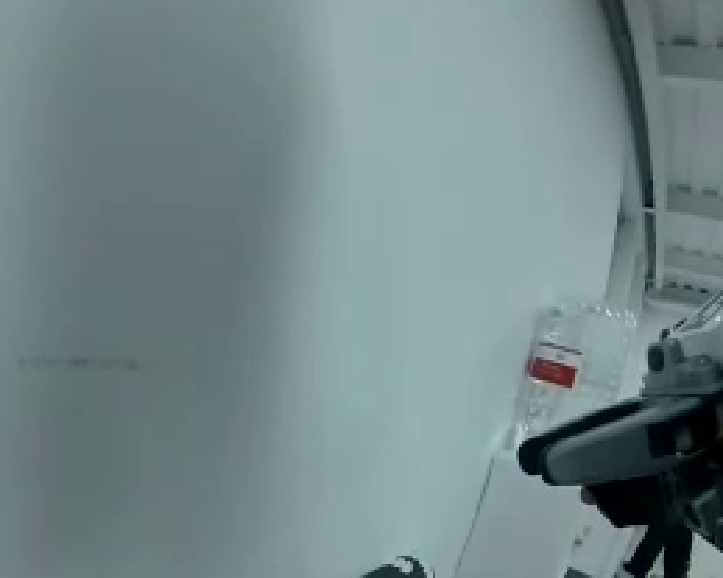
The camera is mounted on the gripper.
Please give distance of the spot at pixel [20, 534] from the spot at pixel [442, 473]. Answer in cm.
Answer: About 82.4 cm.
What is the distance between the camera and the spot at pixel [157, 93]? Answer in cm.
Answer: Depth: 34.1 cm.
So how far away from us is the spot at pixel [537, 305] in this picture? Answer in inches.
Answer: I'd estimate 49.8 in.
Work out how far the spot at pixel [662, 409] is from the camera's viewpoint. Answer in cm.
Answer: Close to 22.5 cm.
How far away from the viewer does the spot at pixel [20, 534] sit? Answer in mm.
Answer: Estimated at 236 mm.
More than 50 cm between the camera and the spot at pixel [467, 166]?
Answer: Yes.
